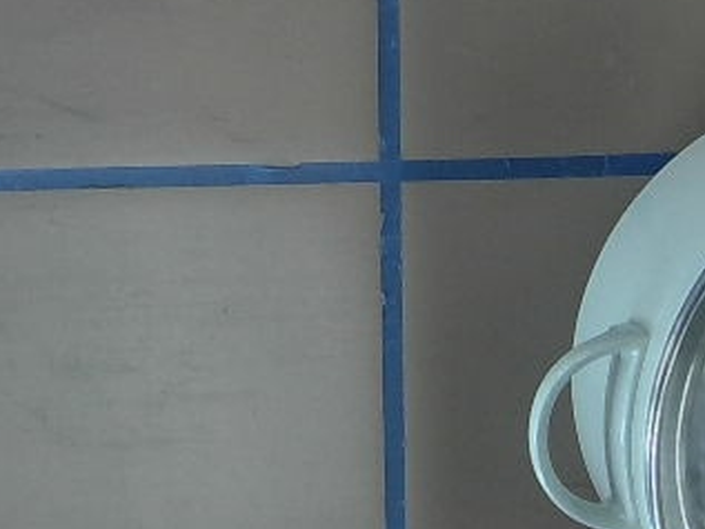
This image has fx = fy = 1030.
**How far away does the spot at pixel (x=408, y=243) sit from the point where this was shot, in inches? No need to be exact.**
About 19 inches

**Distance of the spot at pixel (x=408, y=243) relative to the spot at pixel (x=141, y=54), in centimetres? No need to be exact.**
About 15 centimetres

